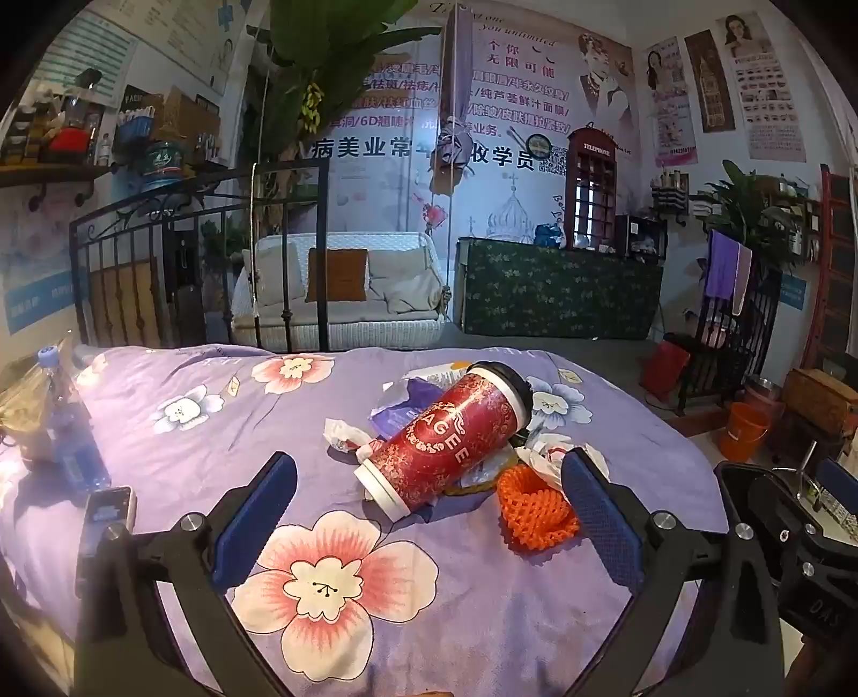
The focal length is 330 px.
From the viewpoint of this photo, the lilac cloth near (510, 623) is 0.173m away.
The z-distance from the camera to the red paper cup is 0.295m.
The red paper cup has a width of 0.068m.
